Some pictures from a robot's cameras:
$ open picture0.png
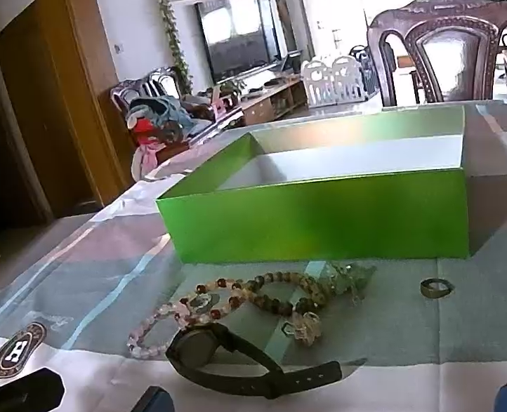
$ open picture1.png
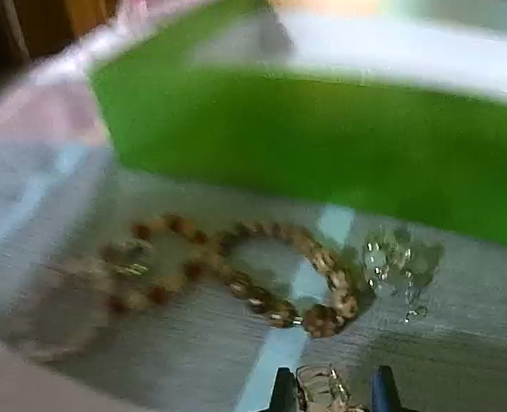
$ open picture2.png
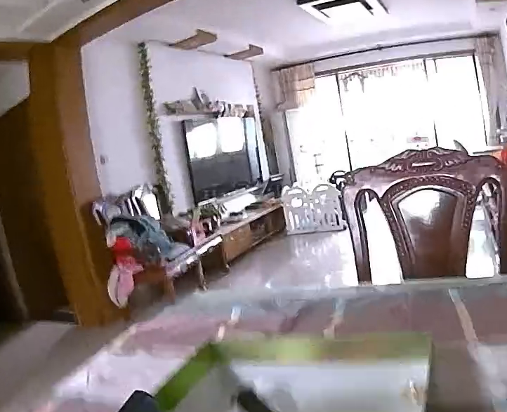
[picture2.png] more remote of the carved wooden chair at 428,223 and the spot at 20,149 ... spot at 20,149
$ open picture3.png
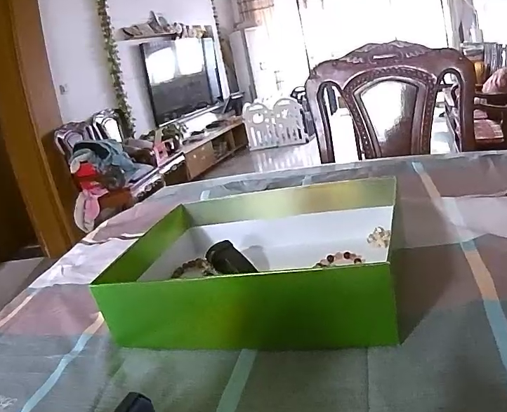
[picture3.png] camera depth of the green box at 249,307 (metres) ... 0.331
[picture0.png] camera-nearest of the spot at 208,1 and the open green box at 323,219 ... open green box at 323,219
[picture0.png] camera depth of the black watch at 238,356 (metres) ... 0.278
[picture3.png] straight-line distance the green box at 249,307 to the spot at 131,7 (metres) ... 4.649
